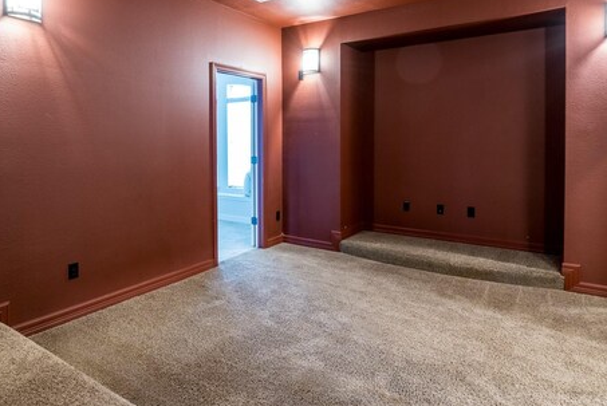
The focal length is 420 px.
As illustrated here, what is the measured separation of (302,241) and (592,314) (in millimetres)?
2878

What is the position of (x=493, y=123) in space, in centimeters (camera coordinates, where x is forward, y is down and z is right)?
(462, -87, 207)

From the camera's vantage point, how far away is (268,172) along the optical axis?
493cm

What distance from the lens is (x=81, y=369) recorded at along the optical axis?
2389 millimetres

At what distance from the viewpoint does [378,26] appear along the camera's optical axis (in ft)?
14.4

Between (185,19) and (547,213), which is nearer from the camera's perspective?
(185,19)

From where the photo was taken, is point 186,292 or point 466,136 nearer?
point 186,292

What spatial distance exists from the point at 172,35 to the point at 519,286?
3.79 m

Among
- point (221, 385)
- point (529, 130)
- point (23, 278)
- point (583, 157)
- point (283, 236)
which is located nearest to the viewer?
point (221, 385)

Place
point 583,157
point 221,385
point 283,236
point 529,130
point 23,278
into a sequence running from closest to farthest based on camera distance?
point 221,385
point 23,278
point 583,157
point 529,130
point 283,236

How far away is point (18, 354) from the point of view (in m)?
1.97

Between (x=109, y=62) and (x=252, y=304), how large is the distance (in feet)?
7.17

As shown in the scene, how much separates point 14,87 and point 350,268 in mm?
3215

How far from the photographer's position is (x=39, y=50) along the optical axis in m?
2.68

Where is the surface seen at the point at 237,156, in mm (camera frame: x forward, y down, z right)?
(6743, -772, -1069)

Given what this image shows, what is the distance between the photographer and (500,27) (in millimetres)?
4119

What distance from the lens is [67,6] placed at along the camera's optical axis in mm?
2814

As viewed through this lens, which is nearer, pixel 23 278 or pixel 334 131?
pixel 23 278

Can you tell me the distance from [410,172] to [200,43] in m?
2.85

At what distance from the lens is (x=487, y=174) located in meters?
4.72

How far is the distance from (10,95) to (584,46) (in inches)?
170

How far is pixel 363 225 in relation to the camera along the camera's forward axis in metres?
5.41

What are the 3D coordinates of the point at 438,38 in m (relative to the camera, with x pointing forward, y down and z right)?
(4.58, -1.82, 1.49)
